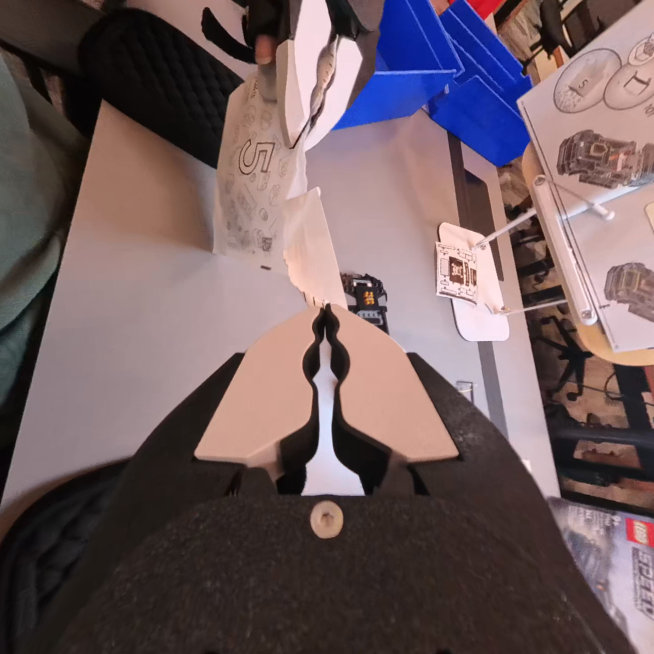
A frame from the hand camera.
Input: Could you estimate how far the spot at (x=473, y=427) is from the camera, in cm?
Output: Approximately 7.1 centimetres.
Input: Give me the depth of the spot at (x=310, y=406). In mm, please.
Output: Approximately 76 millimetres.
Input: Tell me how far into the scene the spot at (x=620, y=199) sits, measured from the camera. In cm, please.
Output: Approximately 33.2 centimetres.
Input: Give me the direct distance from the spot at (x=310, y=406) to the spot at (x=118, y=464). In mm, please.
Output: Approximately 212 millimetres.
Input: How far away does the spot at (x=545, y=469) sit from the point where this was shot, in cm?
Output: Approximately 51.7 centimetres.
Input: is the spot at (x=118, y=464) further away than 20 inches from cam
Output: No.
